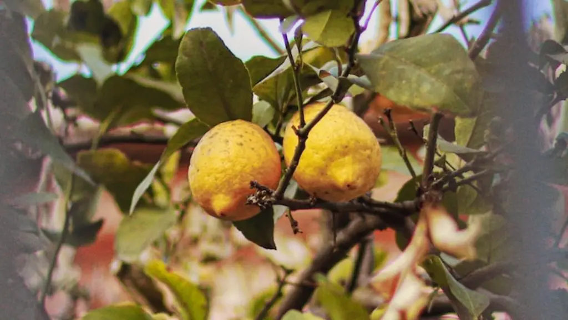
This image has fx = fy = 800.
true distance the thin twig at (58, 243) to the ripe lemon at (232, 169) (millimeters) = 357
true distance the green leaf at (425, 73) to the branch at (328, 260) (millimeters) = 378
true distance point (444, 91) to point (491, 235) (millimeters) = 161
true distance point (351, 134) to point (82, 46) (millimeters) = 468
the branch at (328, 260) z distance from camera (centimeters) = 82.1
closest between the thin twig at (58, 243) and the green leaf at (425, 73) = green leaf
